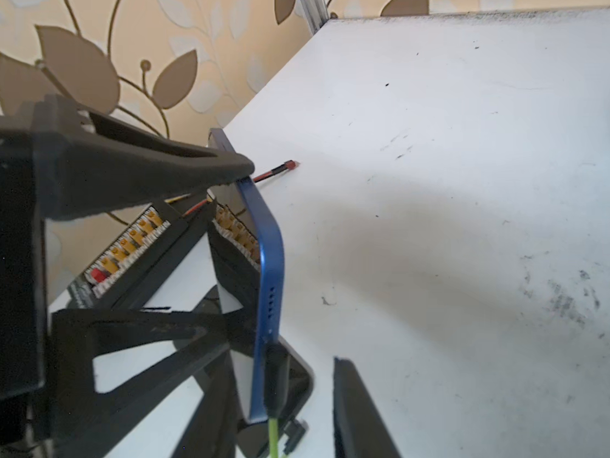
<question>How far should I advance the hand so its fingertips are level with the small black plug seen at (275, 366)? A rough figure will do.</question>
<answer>1 in.</answer>
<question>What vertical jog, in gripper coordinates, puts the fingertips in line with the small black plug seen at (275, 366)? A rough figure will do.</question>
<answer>1 in down.</answer>
